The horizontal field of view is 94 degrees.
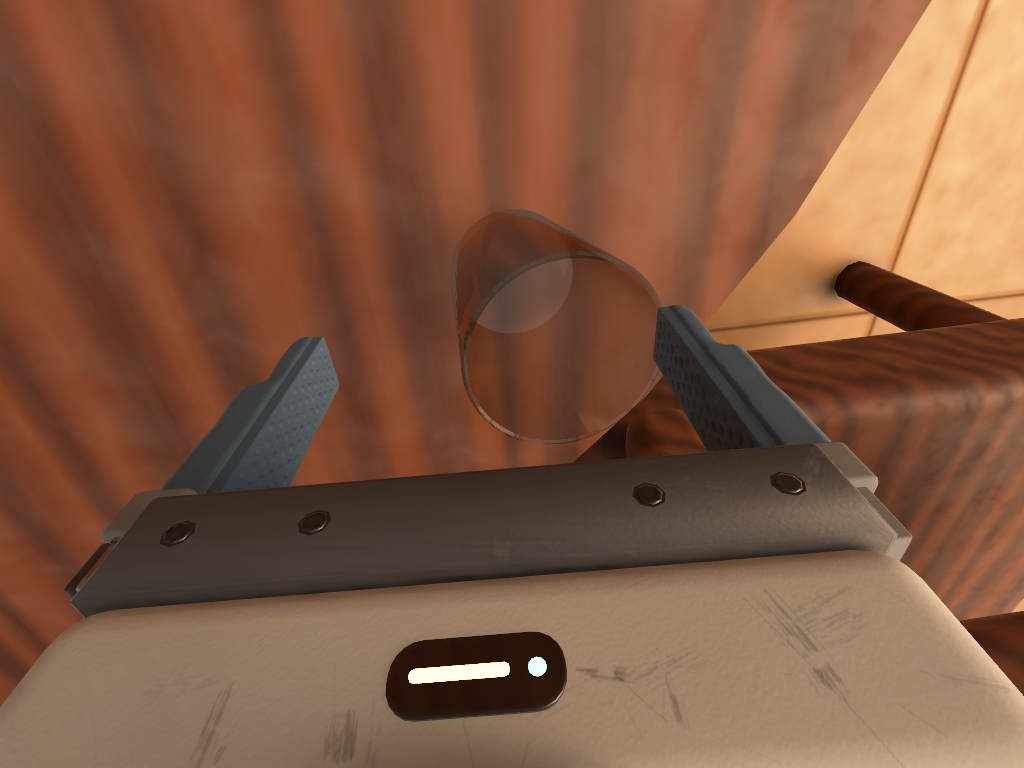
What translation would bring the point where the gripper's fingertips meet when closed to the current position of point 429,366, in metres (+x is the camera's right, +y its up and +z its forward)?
(-0.041, -0.003, 0.109)

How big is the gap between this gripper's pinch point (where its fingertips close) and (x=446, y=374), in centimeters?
11.7

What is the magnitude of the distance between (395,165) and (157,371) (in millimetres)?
171

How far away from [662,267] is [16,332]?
0.332 meters

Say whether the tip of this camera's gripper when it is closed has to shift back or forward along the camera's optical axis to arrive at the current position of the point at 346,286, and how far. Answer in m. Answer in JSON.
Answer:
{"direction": "forward", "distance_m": 0.080}

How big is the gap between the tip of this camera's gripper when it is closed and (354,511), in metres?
0.098

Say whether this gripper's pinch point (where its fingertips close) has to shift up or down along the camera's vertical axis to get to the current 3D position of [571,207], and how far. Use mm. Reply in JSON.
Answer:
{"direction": "up", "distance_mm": 75}

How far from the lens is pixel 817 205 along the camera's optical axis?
77.9 cm

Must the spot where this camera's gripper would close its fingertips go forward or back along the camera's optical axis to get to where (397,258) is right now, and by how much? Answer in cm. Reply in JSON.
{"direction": "forward", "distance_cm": 7.5}

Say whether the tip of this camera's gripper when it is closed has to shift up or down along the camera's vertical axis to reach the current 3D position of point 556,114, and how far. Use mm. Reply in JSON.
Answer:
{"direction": "up", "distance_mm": 108}

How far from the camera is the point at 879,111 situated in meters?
0.714

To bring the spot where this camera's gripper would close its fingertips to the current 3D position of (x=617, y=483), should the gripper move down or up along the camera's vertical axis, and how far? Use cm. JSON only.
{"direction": "down", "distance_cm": 2.8}

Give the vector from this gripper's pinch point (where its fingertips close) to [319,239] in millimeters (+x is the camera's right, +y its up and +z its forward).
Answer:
(-87, 57, 67)

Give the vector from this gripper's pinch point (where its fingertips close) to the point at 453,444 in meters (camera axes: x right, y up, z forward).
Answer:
(-0.031, -0.051, 0.140)

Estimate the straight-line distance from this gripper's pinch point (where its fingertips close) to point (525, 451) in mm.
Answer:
160

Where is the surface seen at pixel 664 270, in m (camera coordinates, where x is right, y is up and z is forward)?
(0.083, 0.061, 0.257)

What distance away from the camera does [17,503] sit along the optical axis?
29.1 cm

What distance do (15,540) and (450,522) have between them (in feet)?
1.311

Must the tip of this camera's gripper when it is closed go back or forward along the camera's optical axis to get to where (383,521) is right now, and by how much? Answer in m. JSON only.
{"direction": "back", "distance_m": 0.093}

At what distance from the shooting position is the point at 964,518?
56.5 cm
